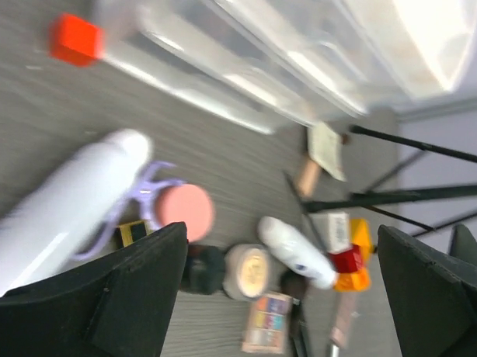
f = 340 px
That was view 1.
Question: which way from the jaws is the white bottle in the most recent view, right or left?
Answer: left

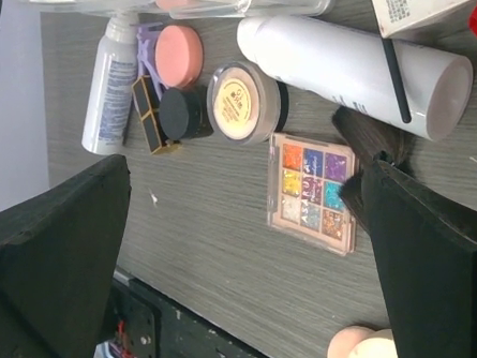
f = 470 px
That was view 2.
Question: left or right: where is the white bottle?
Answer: right

